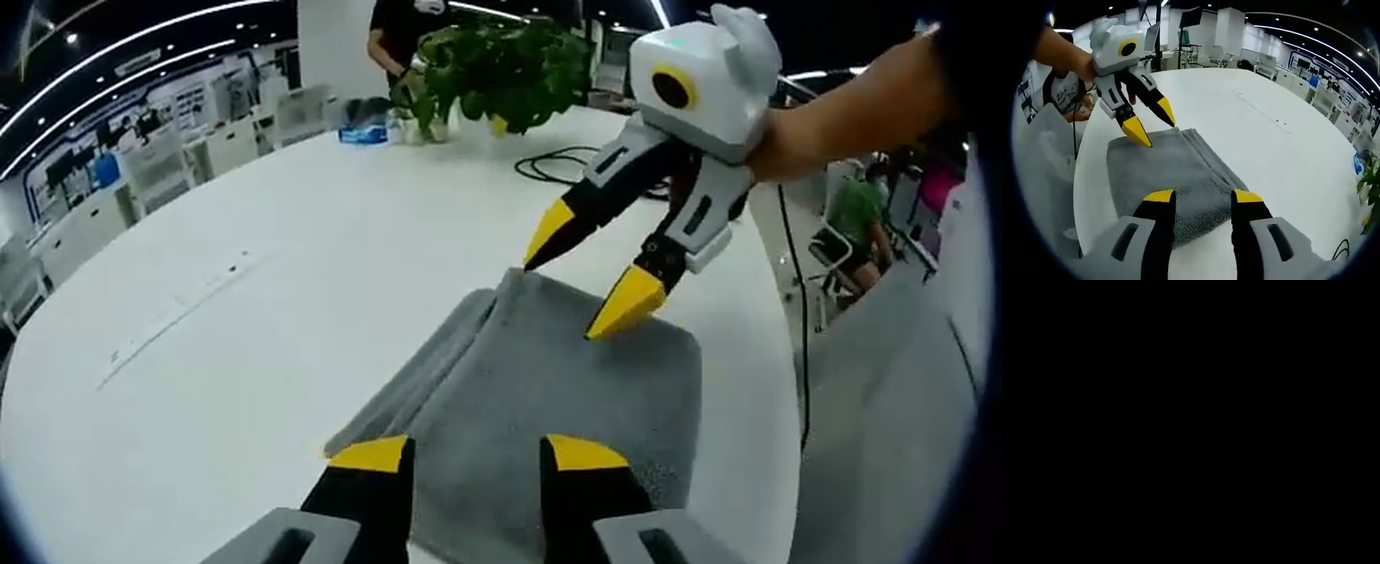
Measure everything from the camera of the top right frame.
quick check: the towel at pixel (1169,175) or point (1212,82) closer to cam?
the towel at pixel (1169,175)

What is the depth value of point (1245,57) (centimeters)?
around 224.7 cm

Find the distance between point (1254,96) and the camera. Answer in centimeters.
around 48.7 cm

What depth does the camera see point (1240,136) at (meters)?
around 0.289 m

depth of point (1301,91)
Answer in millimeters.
around 1647 mm

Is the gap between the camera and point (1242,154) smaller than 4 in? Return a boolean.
false

